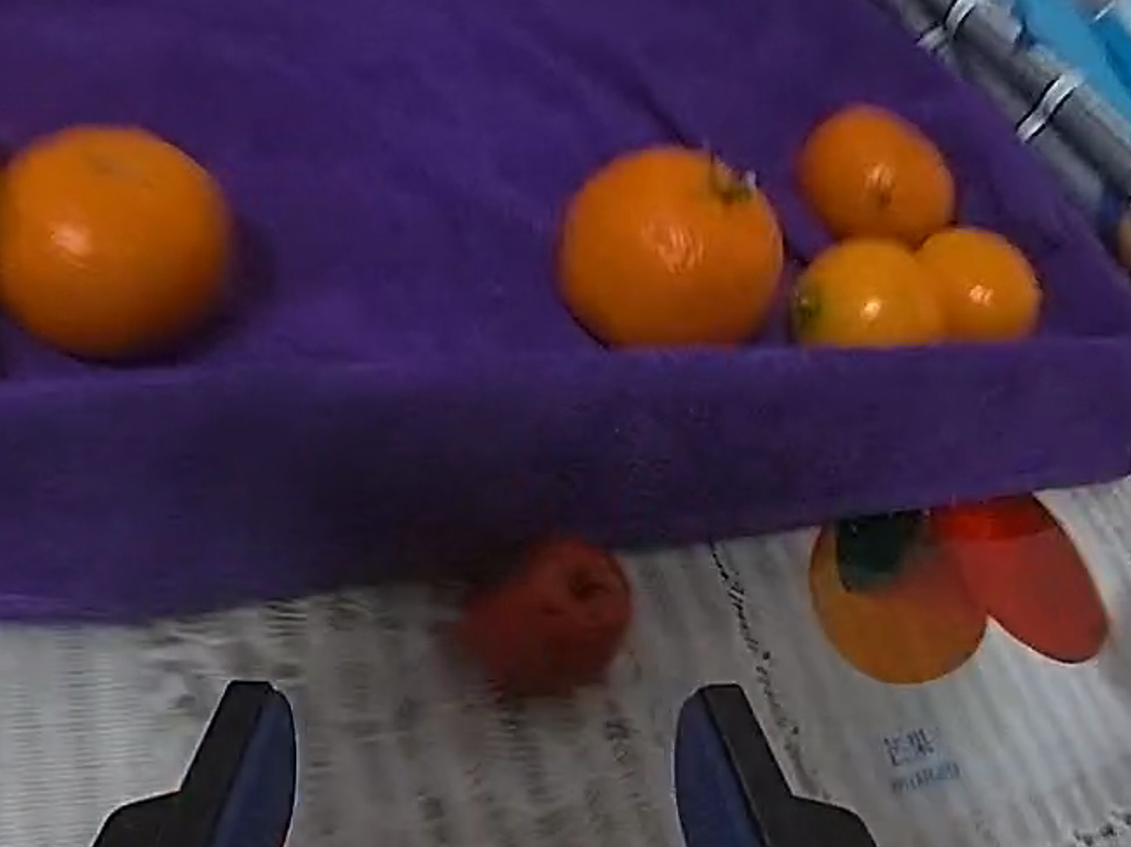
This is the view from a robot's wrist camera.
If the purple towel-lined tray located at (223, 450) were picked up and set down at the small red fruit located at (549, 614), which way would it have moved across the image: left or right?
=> Right.
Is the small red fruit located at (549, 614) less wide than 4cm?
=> Yes.
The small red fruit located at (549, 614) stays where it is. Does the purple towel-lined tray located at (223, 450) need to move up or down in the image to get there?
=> Down.
